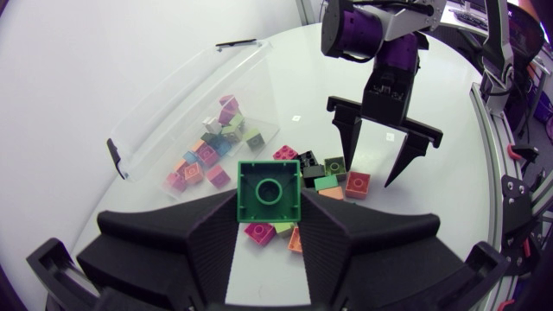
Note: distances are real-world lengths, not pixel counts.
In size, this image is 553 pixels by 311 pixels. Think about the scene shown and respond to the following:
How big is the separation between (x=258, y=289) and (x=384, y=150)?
0.290 m

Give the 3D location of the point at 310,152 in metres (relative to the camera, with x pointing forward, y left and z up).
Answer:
(0.310, -0.068, -0.019)

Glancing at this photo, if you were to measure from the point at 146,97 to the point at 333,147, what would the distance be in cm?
35.8

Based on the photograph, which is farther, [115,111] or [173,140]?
[115,111]

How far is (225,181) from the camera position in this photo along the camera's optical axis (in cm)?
31.9

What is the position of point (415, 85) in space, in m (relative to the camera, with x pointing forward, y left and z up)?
(0.367, -0.359, 0.137)

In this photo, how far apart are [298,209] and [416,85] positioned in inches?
18.54

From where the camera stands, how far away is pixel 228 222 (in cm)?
7.9

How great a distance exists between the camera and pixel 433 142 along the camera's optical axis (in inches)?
7.00

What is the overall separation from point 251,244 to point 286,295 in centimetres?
9.1

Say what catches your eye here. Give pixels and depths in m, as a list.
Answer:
- green duplo brick (270, 190): 0.097 m

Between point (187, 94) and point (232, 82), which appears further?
point (187, 94)

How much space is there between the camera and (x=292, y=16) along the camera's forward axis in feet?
3.667

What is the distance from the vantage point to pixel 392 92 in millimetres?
164

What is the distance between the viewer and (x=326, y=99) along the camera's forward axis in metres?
0.421

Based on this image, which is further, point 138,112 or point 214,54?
point 214,54

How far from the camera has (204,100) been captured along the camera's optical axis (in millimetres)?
220

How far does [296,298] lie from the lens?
0.187m
